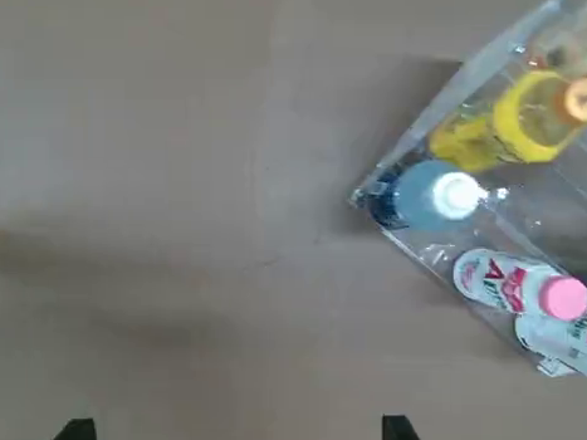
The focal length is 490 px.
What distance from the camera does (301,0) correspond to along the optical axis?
24.68 inches

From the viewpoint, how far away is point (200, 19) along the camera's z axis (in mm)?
620

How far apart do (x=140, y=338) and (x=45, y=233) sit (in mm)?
183

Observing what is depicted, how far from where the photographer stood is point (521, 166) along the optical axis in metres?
0.547

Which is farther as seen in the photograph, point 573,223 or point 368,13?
point 368,13

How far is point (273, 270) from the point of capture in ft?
2.071

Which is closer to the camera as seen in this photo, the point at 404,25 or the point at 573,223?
the point at 573,223

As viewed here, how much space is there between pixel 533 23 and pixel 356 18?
0.238m

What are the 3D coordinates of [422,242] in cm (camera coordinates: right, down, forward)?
(16.6, 2.9, 63.7)

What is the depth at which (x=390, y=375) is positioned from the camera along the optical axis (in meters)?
0.644

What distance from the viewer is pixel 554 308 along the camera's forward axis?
44.9 cm

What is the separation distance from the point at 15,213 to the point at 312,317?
0.407 m

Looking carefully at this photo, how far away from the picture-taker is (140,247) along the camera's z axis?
62.0 centimetres

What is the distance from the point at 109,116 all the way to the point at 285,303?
329 mm

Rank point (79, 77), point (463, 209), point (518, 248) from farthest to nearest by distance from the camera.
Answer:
point (79, 77)
point (518, 248)
point (463, 209)

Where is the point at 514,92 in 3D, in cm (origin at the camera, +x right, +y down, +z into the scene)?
(16.7, -9.6, 38.1)

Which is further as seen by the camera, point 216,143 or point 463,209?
point 216,143

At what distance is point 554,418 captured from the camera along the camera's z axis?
65.8 centimetres

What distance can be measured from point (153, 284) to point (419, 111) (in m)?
0.408

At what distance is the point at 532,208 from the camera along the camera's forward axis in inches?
22.00

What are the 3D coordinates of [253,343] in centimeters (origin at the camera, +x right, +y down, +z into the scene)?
(-5.3, 16.3, 63.1)

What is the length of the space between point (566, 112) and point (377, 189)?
0.272 meters

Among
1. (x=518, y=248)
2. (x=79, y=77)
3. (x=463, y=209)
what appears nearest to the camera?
(x=463, y=209)
